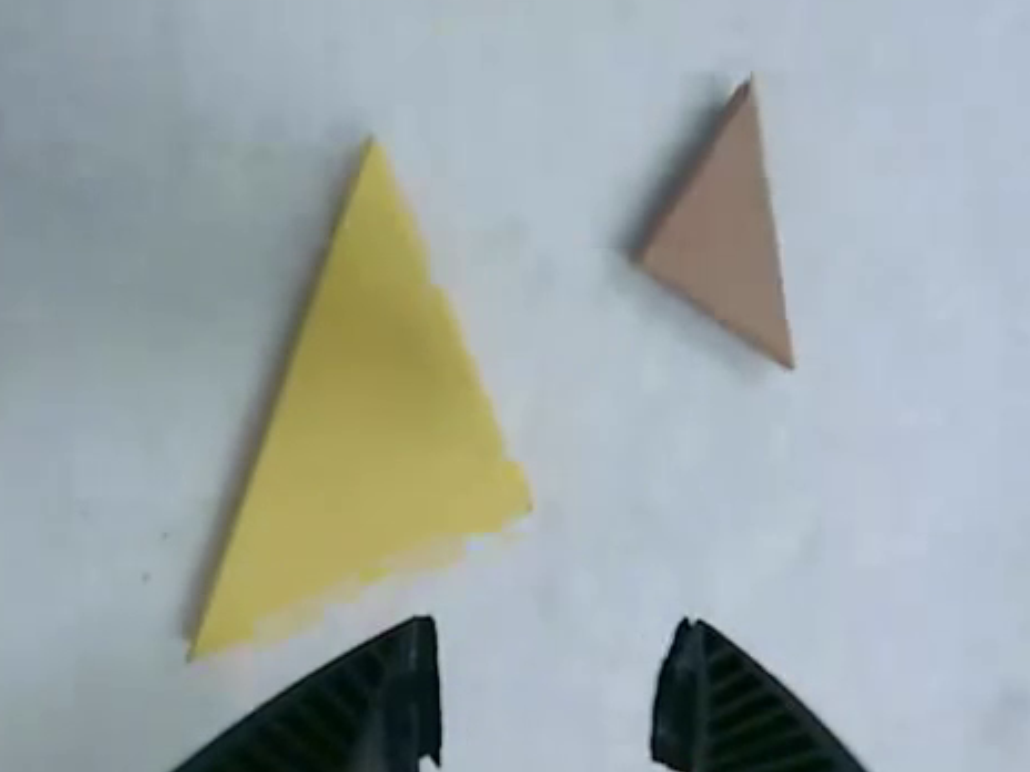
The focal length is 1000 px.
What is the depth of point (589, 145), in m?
0.16
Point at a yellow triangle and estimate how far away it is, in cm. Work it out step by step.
Pixel: (367, 418)
Endpoints: (275, 396), (529, 489)
Span in the image = √((529 − 275)² + (489 − 396)²) = 270 px
Physical span ≈ 4.5 cm
Depth = focal length × physical span / span in the image = 1000 × 4.5 / 270 = 16.7 cm
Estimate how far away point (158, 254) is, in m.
0.16
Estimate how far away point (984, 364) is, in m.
0.17
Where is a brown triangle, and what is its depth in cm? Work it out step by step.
Pixel: (731, 225)
Endpoints: (630, 243), (772, 222)
Span in the image = √((772 − 630)² + (243 − 222)²) = 144 px
Physical span ≈ 2.3 cm
Depth = focal length × physical span / span in the image = 1000 × 2.3 / 144 = 16.0 cm
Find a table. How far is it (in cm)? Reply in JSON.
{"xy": [1000, 517], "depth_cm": 18.1}
